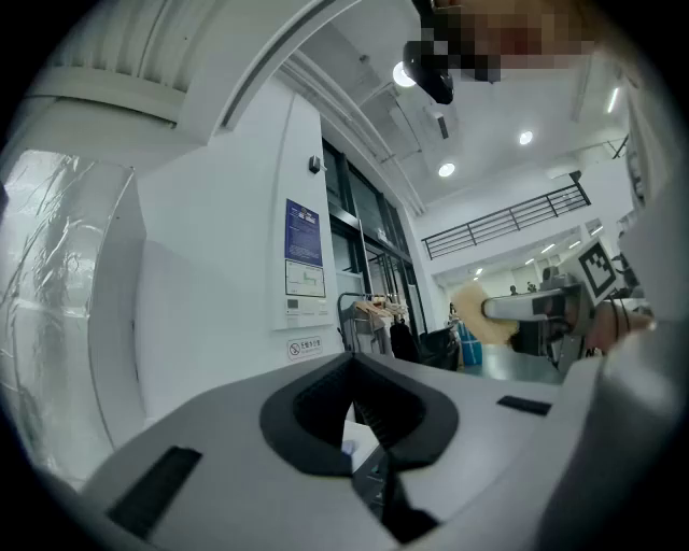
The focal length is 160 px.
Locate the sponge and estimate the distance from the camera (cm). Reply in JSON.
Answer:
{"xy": [476, 315], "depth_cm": 17.6}

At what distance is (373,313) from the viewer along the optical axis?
129.2 cm

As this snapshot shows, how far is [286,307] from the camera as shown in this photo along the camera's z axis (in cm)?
82.0

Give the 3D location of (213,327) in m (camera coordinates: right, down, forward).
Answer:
(-0.543, 0.217, 0.549)

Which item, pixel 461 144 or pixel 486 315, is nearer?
pixel 486 315

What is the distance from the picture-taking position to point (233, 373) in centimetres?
55.0

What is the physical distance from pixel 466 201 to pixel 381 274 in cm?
434.7

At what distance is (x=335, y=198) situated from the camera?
7.739ft

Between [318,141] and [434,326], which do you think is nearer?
[318,141]

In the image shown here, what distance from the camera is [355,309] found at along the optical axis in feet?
4.28

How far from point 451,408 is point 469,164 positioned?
6132 millimetres

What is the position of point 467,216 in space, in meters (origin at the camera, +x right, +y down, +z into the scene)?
(3.833, -1.832, 4.214)

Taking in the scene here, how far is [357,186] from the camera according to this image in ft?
10.62

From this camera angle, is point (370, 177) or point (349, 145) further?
point (370, 177)

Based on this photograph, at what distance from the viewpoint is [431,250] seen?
15.967ft

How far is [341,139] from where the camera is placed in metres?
2.51

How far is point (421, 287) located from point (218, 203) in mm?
4330

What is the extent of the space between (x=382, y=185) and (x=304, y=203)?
3408mm
